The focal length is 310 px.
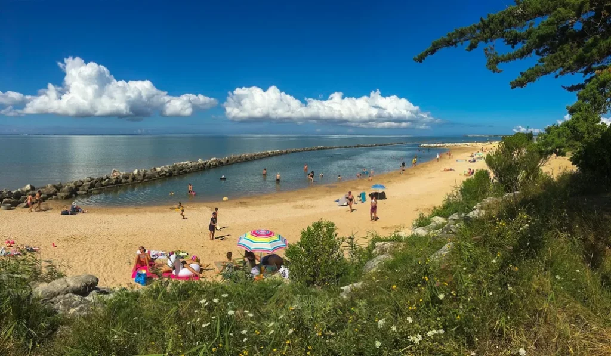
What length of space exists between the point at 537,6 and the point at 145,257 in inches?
469

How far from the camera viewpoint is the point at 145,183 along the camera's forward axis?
32.7 m

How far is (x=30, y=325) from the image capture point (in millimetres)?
3715

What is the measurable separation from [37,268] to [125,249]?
674cm

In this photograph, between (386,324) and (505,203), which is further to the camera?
(505,203)

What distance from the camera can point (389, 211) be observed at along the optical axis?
1817 centimetres

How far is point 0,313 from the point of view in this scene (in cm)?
358

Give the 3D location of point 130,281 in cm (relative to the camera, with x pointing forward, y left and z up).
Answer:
(962, 548, -325)

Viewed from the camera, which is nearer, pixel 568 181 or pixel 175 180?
pixel 568 181

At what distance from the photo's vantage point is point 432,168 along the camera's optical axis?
135 ft

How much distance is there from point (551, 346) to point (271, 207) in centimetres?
1950

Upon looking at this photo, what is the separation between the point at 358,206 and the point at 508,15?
15477 mm

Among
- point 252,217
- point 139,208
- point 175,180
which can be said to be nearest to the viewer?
point 252,217

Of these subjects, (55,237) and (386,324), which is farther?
(55,237)

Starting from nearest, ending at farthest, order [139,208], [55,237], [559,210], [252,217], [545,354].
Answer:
[545,354]
[559,210]
[55,237]
[252,217]
[139,208]

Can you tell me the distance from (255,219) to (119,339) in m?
14.6

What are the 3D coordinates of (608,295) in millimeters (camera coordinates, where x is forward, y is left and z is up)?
(3172, -3127, -1211)

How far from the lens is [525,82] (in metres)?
7.27

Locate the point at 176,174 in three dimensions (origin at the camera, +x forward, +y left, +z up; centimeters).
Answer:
(3844, 1613, 45)

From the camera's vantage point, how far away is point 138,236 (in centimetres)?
1446

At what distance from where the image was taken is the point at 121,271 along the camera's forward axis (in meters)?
10.5

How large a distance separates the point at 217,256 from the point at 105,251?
454 centimetres

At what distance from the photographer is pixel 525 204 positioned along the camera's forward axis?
6.91 meters
